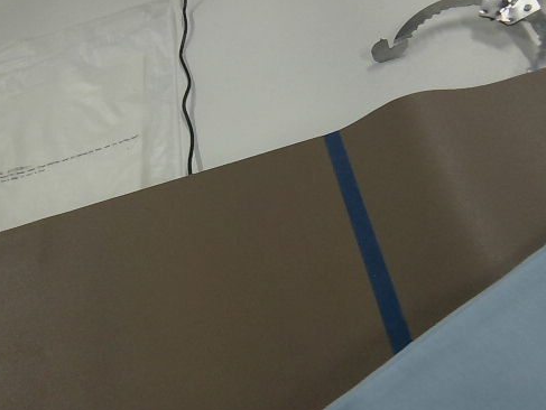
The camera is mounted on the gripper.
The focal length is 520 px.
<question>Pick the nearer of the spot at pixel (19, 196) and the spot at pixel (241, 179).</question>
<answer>the spot at pixel (241, 179)</answer>
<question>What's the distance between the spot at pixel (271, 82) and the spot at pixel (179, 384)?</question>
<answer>346 millimeters</answer>
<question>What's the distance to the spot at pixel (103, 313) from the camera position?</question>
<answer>289 millimeters</answer>
